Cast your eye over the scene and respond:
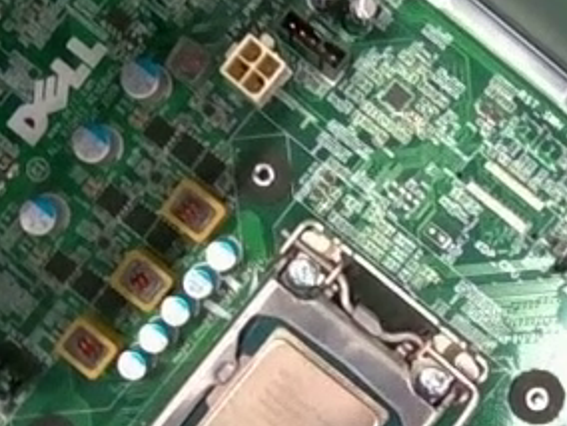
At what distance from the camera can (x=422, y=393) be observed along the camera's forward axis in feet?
0.54

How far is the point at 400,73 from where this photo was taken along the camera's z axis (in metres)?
0.17

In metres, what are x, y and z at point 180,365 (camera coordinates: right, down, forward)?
(-0.022, 0.032, 0.167)

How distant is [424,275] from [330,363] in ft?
0.09

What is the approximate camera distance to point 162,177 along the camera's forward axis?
0.550 ft

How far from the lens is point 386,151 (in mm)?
166

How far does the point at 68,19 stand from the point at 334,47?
0.188 ft

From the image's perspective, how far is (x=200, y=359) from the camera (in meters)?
0.17

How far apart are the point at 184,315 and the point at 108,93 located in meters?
0.05

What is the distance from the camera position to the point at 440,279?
6.54 inches

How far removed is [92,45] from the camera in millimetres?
168

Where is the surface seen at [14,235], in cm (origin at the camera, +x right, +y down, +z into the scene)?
(-5.8, 0.5, 16.9)

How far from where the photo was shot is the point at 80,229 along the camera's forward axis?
0.17m

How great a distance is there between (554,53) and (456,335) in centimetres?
6.2

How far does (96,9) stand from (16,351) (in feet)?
0.25

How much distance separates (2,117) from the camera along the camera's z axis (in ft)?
0.55

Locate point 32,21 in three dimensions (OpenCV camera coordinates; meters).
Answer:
(-0.053, -0.041, 0.168)
